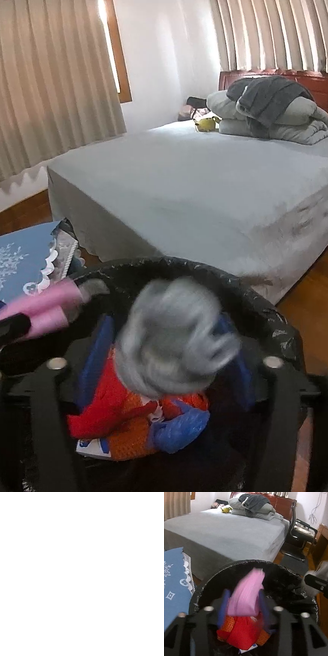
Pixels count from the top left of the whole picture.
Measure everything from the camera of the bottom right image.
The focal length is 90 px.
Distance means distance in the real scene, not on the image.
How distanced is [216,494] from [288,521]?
2.346m

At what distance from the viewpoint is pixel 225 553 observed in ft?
1.560

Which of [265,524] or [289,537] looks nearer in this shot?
[265,524]

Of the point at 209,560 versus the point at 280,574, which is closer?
the point at 280,574

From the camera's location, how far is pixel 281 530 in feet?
3.337

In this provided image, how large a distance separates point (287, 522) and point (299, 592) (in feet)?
5.897

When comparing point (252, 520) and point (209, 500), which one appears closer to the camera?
point (252, 520)

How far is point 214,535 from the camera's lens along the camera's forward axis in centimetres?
56.0

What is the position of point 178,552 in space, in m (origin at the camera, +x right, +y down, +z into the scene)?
(-0.301, -0.093, 0.320)

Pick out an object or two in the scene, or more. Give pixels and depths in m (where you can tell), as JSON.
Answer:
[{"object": "pink cloth", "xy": [247, 591]}, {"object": "grey bed", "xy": [228, 534], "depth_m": 0.597}, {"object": "black-lined trash bin", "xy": [252, 563], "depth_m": 0.301}, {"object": "black chair", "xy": [297, 536], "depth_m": 1.227}, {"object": "sock", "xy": [321, 570], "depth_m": 0.122}]

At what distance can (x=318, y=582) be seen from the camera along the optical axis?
0.360 ft

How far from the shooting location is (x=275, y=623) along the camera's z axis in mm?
64

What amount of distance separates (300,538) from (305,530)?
0.283m

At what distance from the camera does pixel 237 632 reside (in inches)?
7.94

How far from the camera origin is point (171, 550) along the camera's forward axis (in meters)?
0.324

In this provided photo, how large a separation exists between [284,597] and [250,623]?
0.152m

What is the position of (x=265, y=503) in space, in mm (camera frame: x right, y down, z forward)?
(294, -1053, 1076)

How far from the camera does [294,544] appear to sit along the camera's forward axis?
169.4 cm
